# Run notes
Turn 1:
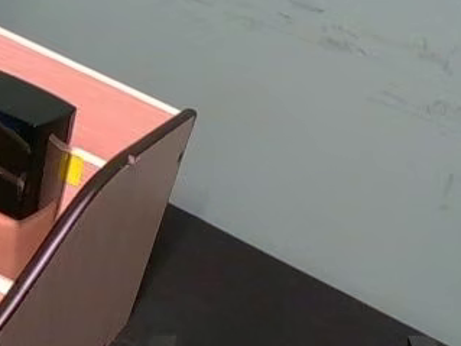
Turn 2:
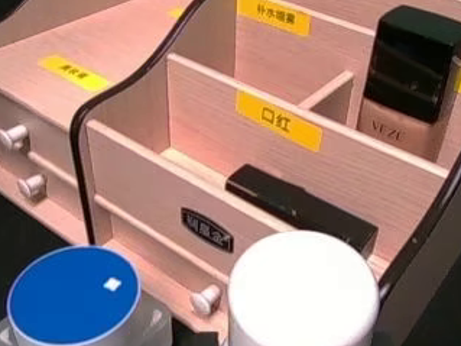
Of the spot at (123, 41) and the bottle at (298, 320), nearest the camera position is the bottle at (298, 320).
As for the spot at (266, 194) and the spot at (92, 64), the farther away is the spot at (92, 64).
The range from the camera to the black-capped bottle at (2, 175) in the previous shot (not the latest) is 20.6 cm.
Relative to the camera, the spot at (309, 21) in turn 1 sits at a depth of 38.8 cm.
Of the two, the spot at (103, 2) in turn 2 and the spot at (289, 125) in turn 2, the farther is the spot at (103, 2) in turn 2.
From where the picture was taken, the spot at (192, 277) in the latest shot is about 28.9 cm away.
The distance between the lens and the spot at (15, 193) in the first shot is 20.8 cm.
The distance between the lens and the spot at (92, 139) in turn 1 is 28.6 cm.
